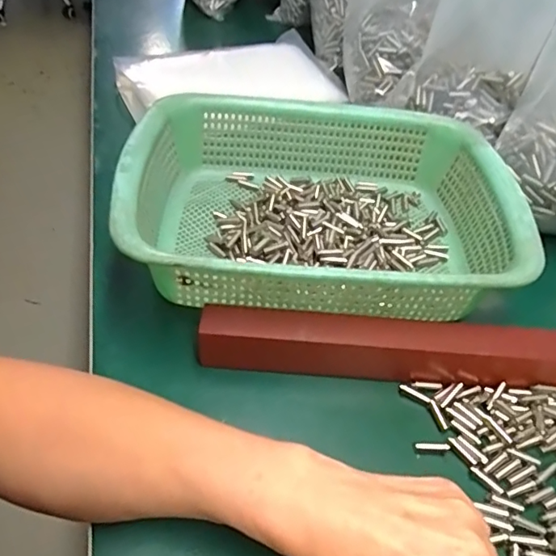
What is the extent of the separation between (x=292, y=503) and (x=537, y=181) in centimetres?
34.1

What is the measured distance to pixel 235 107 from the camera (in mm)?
468

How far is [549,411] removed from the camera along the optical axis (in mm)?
346

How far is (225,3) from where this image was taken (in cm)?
80.5

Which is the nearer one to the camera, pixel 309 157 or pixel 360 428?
pixel 360 428

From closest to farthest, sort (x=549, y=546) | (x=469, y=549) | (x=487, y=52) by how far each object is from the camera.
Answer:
(x=469, y=549) < (x=549, y=546) < (x=487, y=52)

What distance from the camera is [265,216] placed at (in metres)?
0.447

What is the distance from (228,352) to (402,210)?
22.8 centimetres

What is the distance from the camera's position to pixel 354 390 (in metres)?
0.360

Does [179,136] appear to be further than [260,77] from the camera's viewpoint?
No

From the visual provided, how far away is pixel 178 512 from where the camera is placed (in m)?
0.267

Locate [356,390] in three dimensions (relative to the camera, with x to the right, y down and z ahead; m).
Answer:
(0.054, 0.077, 0.360)

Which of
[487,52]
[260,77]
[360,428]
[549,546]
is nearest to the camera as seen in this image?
[549,546]

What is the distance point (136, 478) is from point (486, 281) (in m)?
0.234

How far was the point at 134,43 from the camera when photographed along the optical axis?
0.778 meters

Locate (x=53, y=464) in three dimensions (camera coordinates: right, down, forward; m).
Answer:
(-0.112, 0.093, 0.265)

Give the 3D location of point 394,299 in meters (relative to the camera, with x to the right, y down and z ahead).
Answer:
(0.081, 0.015, 0.361)

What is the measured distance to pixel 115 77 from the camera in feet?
2.035

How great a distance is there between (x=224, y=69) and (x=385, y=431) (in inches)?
20.31

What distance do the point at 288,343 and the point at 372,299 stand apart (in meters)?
0.069

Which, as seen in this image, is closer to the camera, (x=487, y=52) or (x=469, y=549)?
(x=469, y=549)

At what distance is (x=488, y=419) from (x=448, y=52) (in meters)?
0.348

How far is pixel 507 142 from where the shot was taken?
46.3 centimetres
